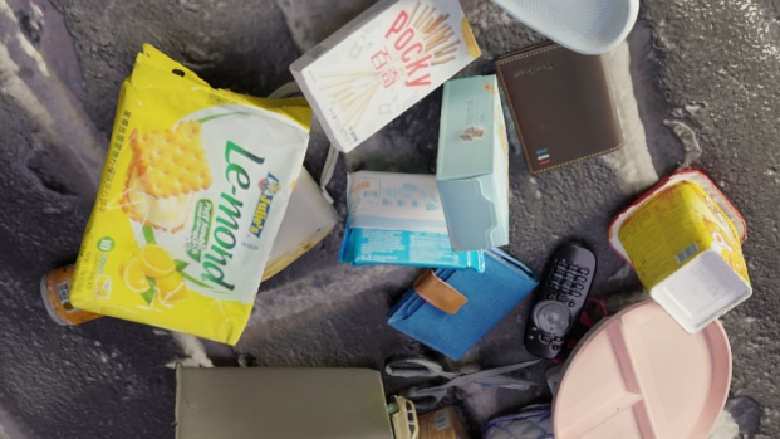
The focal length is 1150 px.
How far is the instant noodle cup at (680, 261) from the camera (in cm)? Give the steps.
Opposite edges: (645, 192), (734, 308)
Actual size ≈ 14.2 cm
Size in the image = sqrt((734 - 645)^2 + (308 - 192)^2) = 146 px
Depth = focal length * actual size / size in the image = 1150 * 14.2 / 146 = 111.8 cm
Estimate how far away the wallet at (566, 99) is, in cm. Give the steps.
Opposite edges: (542, 43), (577, 161)
Actual size ≈ 11.4 cm
Size in the image = sqrt((577 - 542)^2 + (161 - 43)^2) = 123 px
Depth = focal length * actual size / size in the image = 1150 * 11.4 / 123 = 106.6 cm
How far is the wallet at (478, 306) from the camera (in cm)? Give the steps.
Opposite edges: (417, 341), (508, 254)
Actual size ≈ 13.0 cm
Size in the image = sqrt((508 - 417)^2 + (341 - 254)^2) = 126 px
Depth = focal length * actual size / size in the image = 1150 * 13.0 / 126 = 118.7 cm
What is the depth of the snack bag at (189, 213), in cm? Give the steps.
Opposite edges: (165, 53), (93, 317)
Actual size ≈ 23.7 cm
Size in the image = sqrt((165 - 93)^2 + (317 - 53)^2) = 274 px
Depth = focal length * actual size / size in the image = 1150 * 23.7 / 274 = 99.5 cm
